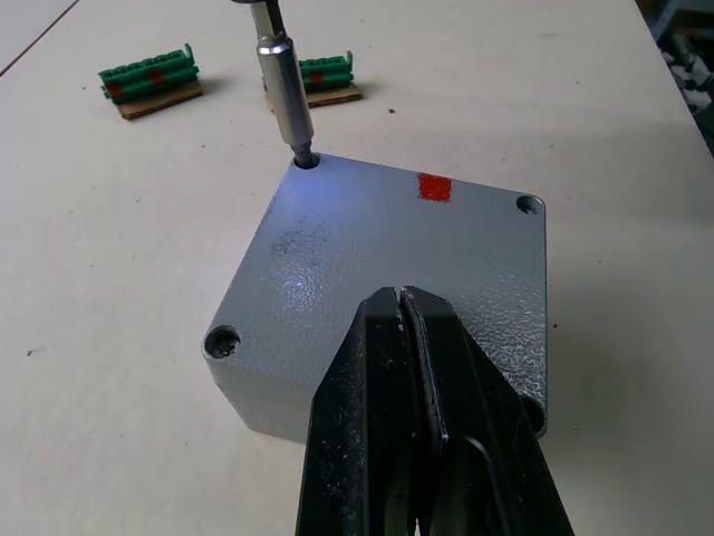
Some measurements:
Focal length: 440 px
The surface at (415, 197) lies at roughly 127 millimetres from the camera.
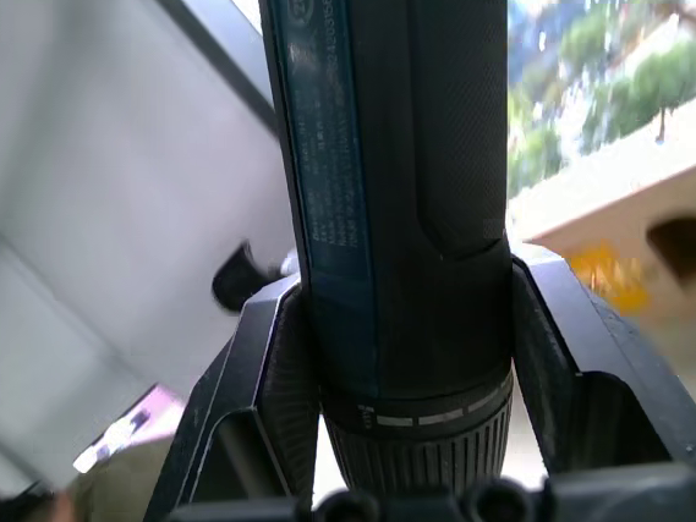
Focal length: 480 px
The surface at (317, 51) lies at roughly 65 millimetres from the camera.
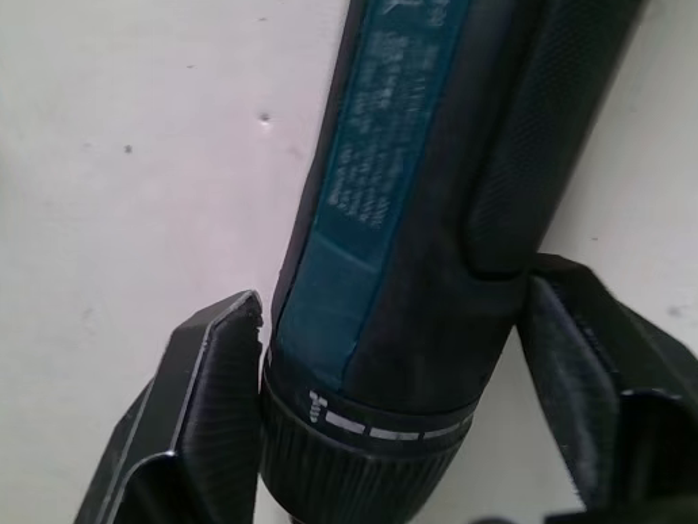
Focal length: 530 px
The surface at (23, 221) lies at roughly 112 millimetres from the camera.
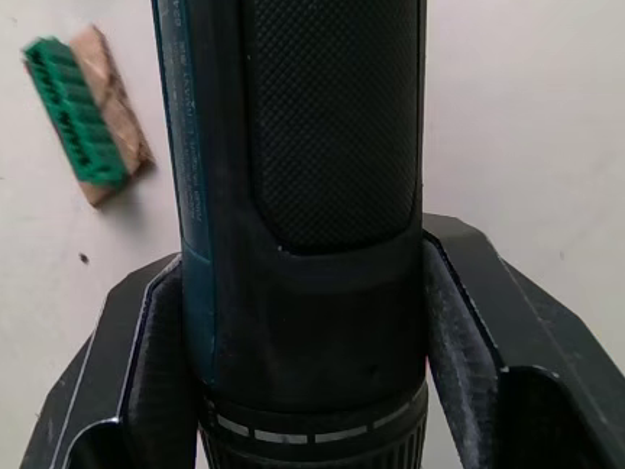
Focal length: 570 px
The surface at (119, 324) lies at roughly 73 millimetres from the camera.
